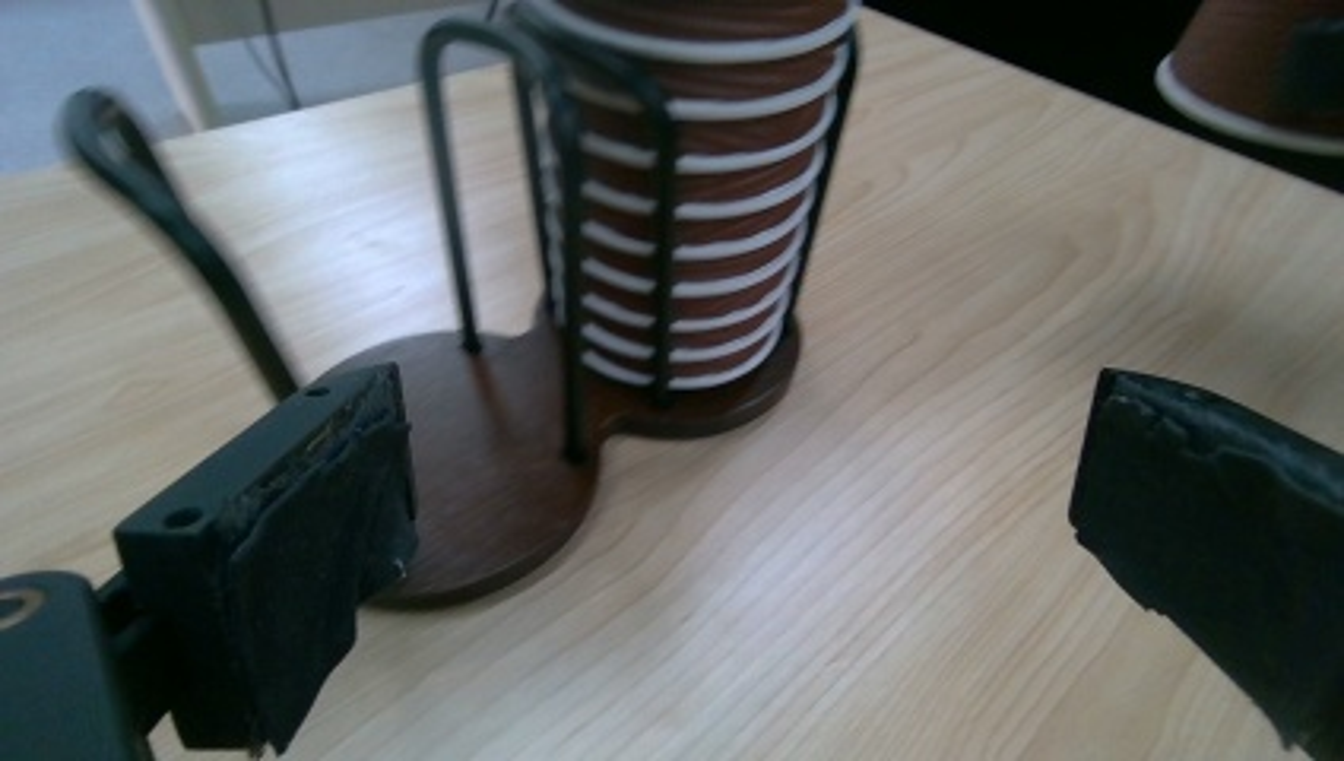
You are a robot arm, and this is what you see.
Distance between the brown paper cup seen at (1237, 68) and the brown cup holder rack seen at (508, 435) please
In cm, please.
about 26.4 cm

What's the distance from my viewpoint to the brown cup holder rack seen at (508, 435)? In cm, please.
about 22.8 cm

